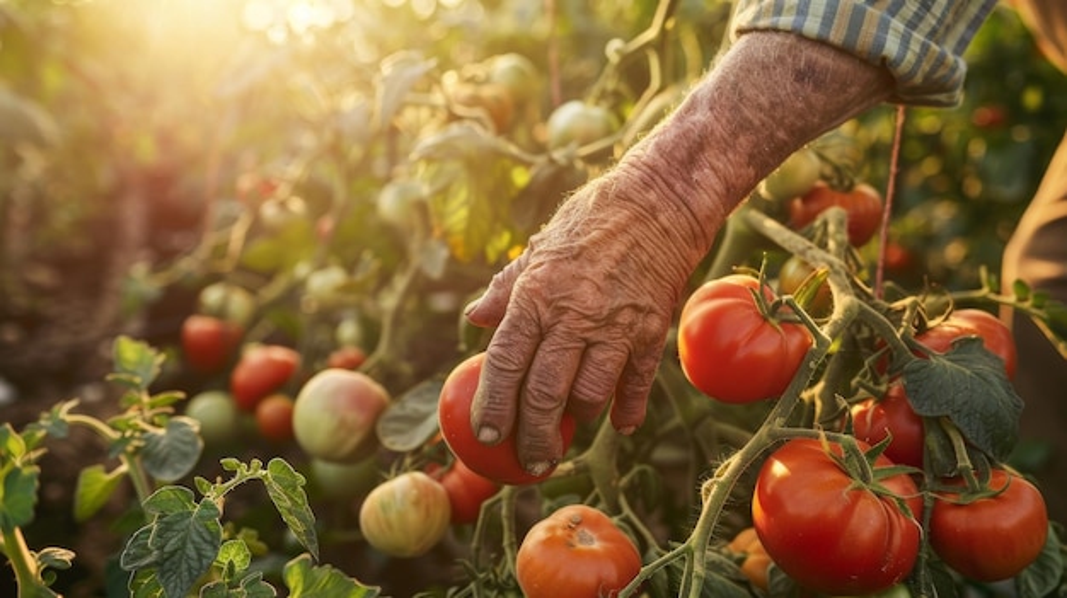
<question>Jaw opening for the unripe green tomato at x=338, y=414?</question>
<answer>about 7.5 cm</answer>
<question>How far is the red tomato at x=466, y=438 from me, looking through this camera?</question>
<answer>about 76.0 cm</answer>
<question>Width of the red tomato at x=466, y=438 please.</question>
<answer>about 7.5 cm</answer>
